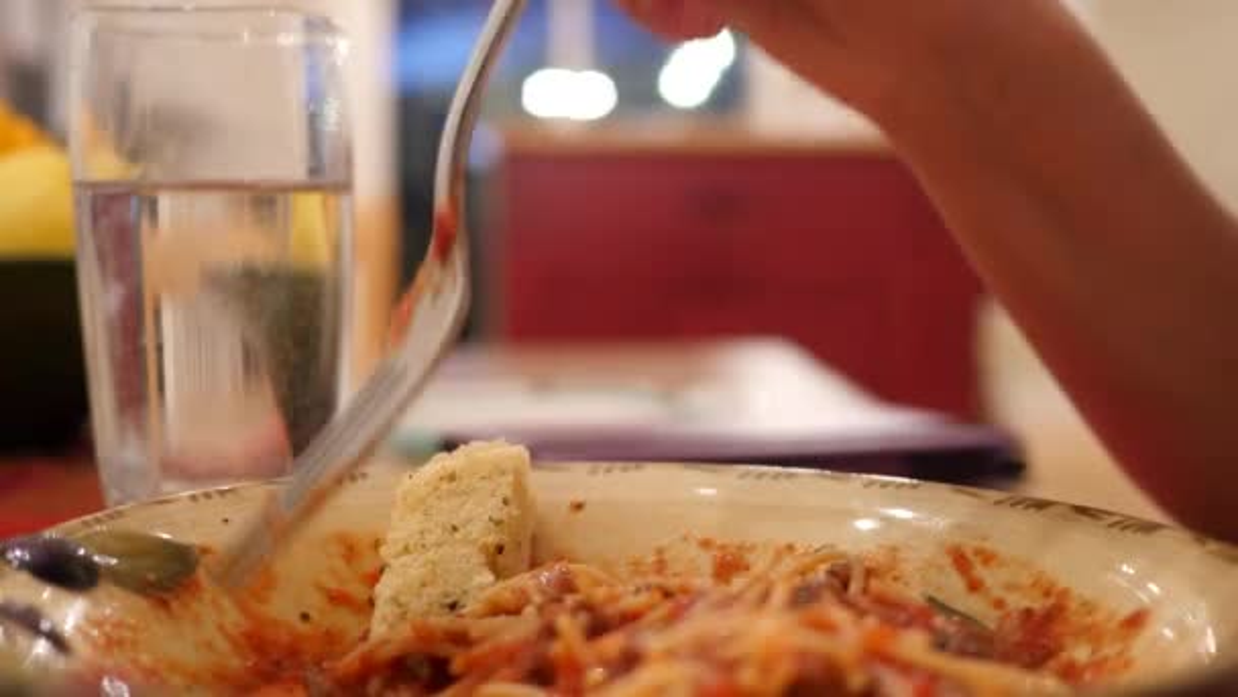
Distance of the red cabinet @ (740, 255) from the lens? Give it in feet. Number only. 13.7
How far does the surface at (17, 388) lie from the point of view of this shot? Give it in feet. Number only. 5.2
How far does the camera sit from the surface at (1072, 43)? Give it in feet. Number only. 3.8
From the camera, how far is the surface at (92, 115)? Give it in feet. Number only. 4.3
I need to know: is the surface at (872, 51) over 9 feet from the camera? nope
Please give distance of the surface at (17, 388) from the red cabinet @ (740, 255). Give it in feet. Number only. 8.8
